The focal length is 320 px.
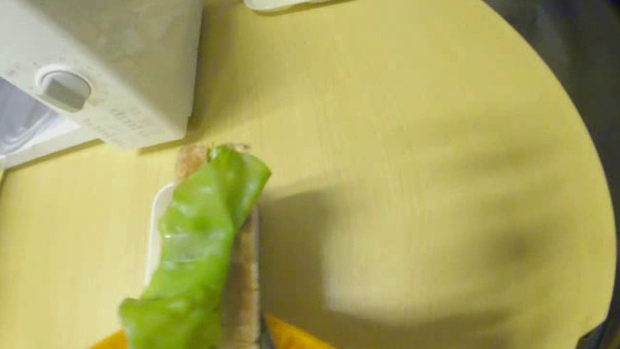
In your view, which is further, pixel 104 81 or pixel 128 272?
pixel 128 272

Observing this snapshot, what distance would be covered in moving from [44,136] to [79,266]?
0.669 feet

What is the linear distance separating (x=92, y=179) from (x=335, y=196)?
10.49 inches

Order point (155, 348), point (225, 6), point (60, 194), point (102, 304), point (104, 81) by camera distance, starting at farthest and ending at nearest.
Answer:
point (225, 6), point (60, 194), point (102, 304), point (104, 81), point (155, 348)

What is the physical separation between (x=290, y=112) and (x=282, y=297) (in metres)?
0.174

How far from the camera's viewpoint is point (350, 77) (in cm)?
27.7

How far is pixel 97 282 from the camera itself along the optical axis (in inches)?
8.87

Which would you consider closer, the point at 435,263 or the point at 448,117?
the point at 435,263

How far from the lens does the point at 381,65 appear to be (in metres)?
0.277

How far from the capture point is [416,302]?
187mm

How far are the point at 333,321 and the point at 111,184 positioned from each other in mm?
266

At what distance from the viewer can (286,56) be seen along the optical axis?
0.996 ft

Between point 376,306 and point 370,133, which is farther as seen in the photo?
point 370,133

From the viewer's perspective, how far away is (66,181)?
291mm

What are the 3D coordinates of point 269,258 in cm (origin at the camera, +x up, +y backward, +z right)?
(-6.9, -21.6, -2.7)

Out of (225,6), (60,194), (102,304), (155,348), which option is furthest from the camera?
(225,6)

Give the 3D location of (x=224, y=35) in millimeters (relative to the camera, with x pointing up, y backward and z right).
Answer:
(201, -341, -92)

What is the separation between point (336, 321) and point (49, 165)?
41.8cm

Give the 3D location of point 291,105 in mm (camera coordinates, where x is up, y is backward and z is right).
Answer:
(71, -274, -14)

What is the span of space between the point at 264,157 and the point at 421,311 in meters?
0.183

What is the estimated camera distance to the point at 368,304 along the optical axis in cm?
19.2

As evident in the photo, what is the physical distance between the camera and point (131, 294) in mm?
216

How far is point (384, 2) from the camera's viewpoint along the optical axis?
319mm
